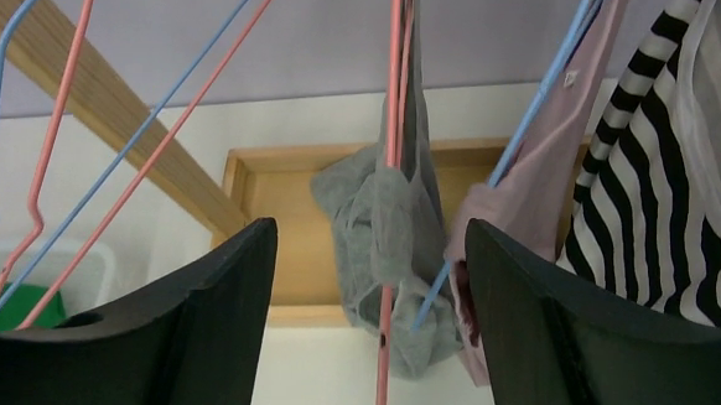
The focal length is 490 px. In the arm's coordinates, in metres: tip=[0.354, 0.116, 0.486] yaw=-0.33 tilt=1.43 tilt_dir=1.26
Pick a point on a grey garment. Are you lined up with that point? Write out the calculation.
Grey garment: at (383, 208)
Spot straight below the gripper: (416, 402)
Offset right in the image ≈ 0.000 m
Offset up in the image ≈ 0.038 m
Image right, in the arm's axes = (cos(yaw), sin(yaw)) = (cos(-0.33), sin(-0.33)) = (0.946, -0.324)
Image up, in the arm's axes = (-sin(yaw), cos(yaw)) = (0.324, 0.946)
Move = offset right × image right + offset up × image up = 0.000 × (0.946, -0.324) + 0.038 × (0.324, 0.946) = (0.012, 0.036) m
Goal = tip + move = (0.354, 0.116) + (0.012, 0.036) = (0.366, 0.152) m
Distance to move = √(0.012² + 0.036²) = 0.038 m
Lined up (within 0.02 m)? 0.038 ≥ 0.02, so no
